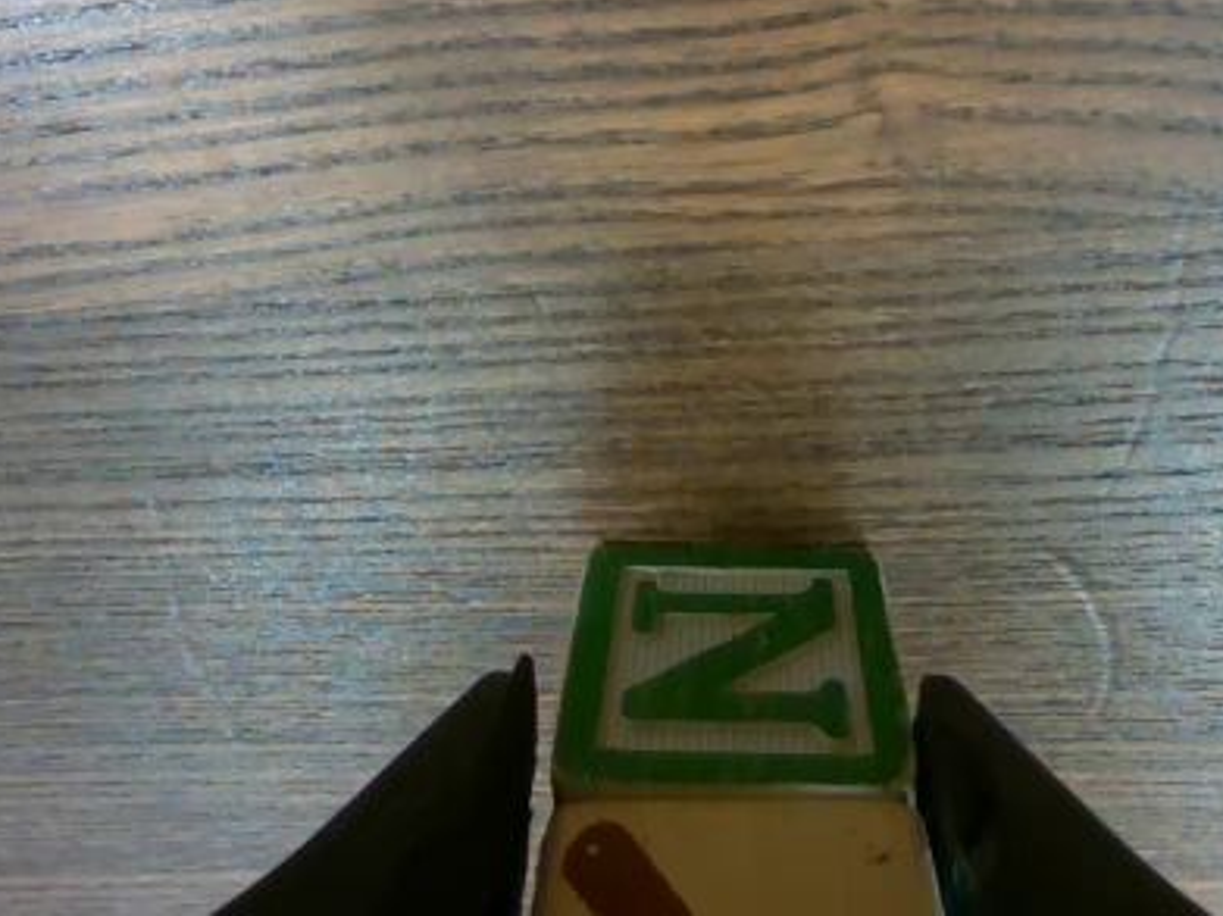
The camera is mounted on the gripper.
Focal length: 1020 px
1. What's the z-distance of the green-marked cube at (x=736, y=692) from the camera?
3.3 in
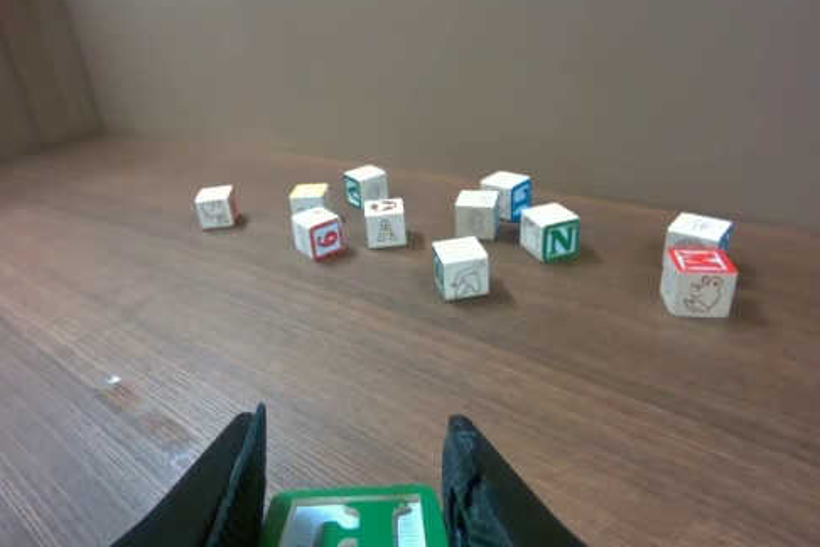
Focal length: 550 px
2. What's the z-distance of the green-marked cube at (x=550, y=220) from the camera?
15.1 in
